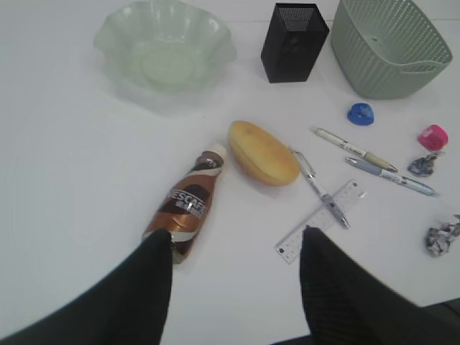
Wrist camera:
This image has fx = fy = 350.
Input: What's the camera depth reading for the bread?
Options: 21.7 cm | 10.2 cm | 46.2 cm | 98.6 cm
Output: 46.2 cm
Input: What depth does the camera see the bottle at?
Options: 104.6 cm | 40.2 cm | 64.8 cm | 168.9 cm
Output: 40.2 cm
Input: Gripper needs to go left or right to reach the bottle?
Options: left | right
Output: left
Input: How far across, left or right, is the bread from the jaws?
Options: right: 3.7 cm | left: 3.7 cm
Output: right: 3.7 cm
